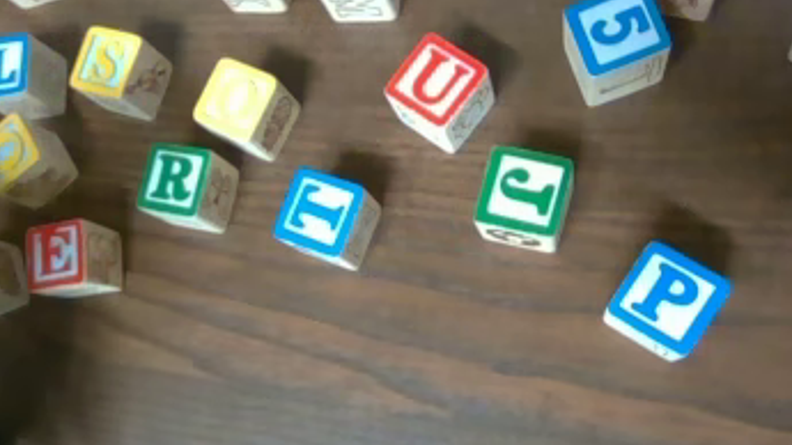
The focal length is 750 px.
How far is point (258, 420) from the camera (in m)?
0.32
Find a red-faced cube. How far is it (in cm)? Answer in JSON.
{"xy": [439, 90], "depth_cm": 28.5}
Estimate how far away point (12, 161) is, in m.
0.34
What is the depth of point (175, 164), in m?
0.32
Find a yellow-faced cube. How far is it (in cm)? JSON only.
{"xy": [244, 113], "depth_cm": 31.0}
